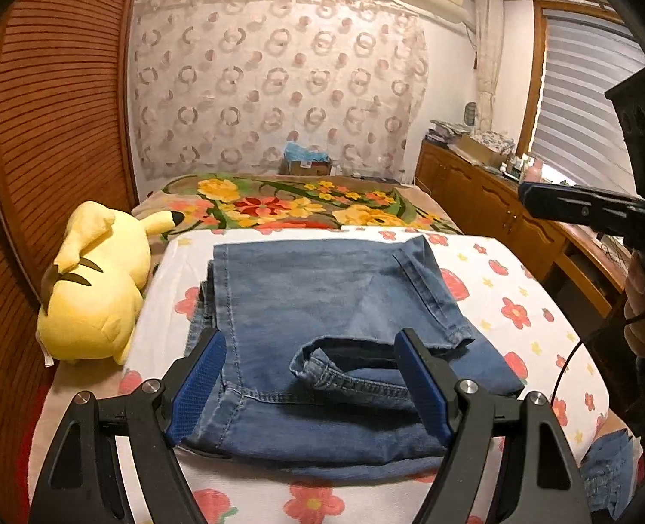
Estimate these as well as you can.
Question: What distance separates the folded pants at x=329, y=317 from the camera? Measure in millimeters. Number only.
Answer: 256

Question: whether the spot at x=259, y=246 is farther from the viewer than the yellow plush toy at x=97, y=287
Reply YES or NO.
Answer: NO

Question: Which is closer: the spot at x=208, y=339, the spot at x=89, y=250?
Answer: spot at x=208, y=339

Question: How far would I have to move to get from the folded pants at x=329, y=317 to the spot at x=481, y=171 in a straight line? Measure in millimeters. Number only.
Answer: 1732

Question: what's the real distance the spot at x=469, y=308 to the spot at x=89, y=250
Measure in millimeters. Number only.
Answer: 687

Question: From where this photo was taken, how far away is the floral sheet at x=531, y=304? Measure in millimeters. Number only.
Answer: 357

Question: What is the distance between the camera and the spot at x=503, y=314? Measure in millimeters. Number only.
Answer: 328

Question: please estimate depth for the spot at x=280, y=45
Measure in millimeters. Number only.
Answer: 1383

